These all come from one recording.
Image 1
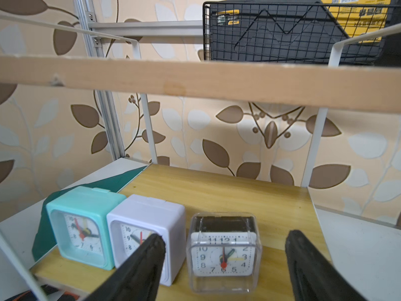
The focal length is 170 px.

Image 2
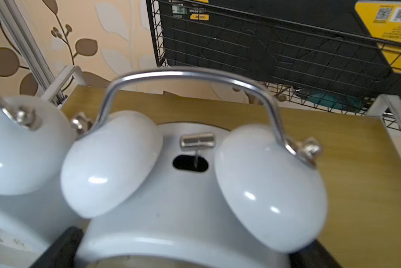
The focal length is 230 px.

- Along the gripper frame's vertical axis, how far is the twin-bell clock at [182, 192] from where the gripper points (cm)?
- 3.7 cm up
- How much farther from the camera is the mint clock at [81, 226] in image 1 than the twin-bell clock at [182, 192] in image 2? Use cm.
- 8.2 cm
